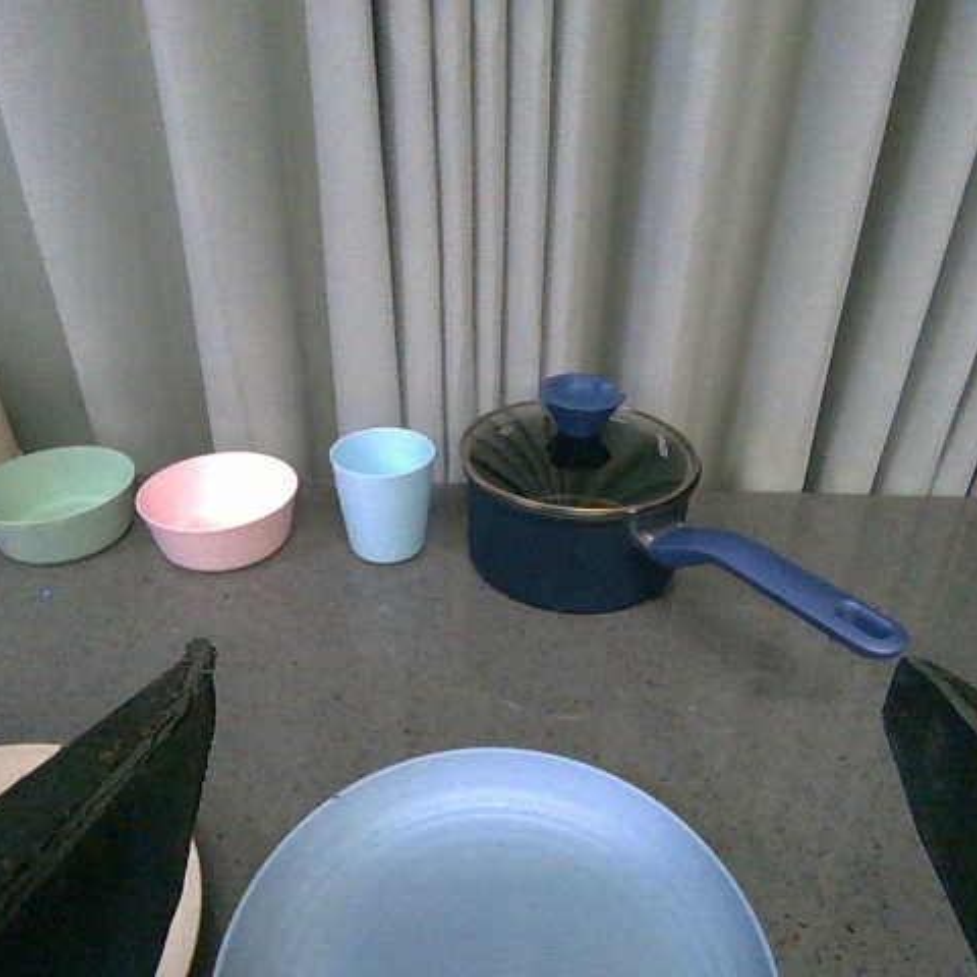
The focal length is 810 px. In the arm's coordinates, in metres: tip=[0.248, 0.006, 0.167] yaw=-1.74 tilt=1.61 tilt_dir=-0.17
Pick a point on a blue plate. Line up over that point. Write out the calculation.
Blue plate: pixel (497, 878)
Where the gripper would land: below the picture
Gap right in the picture ≈ -0.006 m
Gap up in the picture ≈ 0.177 m
Picture right, in the arm's axes = (cos(yaw), sin(yaw)) = (cos(-1.74), sin(-1.74)) = (-0.168, -0.986)
Picture up, in the arm's axes = (-sin(yaw), cos(yaw)) = (0.986, -0.168)
Move = gap right × picture right + gap up × picture up = -0.006 × (-0.168, -0.986) + 0.177 × (0.986, -0.168) = (0.176, -0.024) m
Goal = tip + move = (0.248, 0.006) + (0.176, -0.024) = (0.424, -0.018) m
Distance to move = √(0.176² + (-0.024)²) = 0.178 m
Already lined up (within 0.02 m)? 0.178 ≥ 0.02, so no
